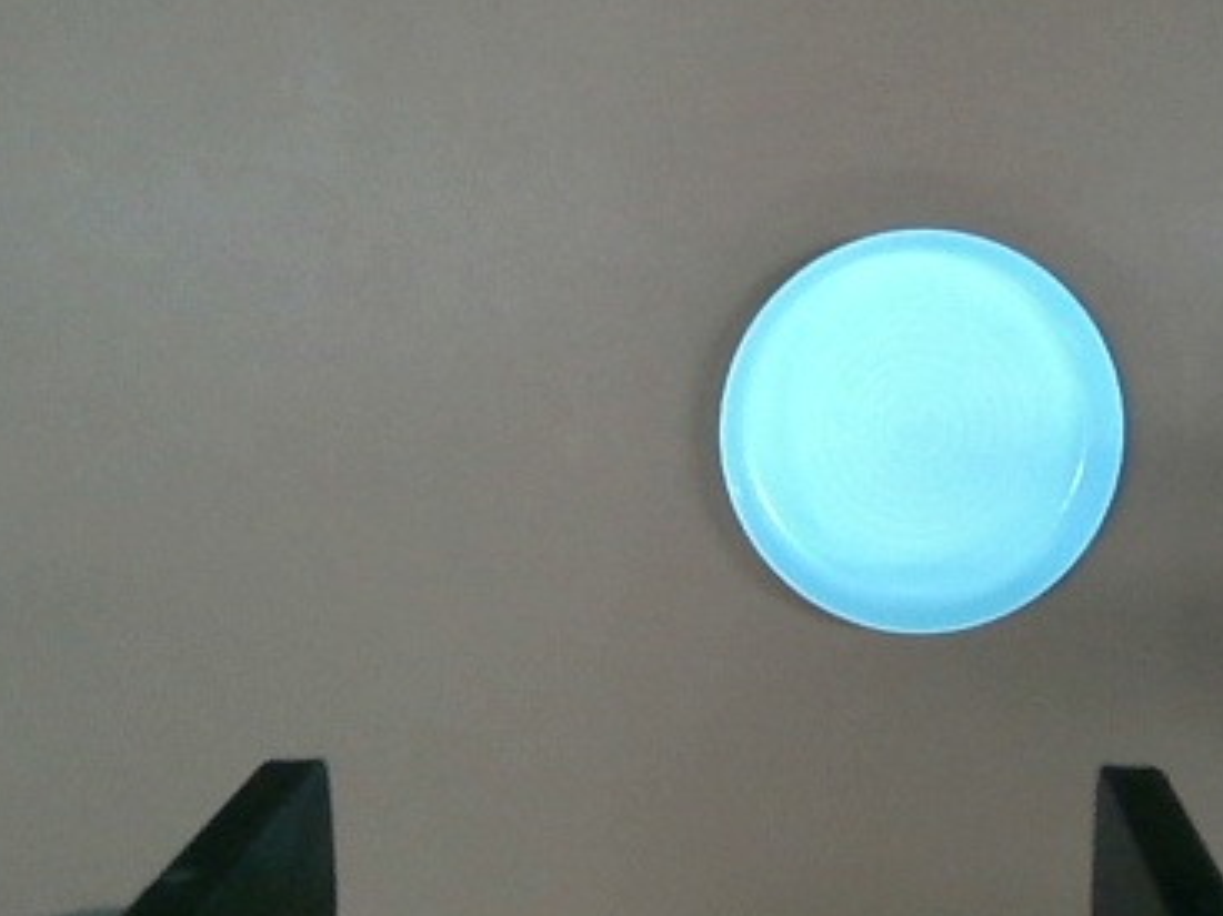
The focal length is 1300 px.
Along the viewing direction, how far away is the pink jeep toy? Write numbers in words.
not in view
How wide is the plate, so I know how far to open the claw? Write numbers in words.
one hundred eighty-seven millimetres
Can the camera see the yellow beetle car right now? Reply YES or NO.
NO
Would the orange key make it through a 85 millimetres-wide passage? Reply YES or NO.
not in the image
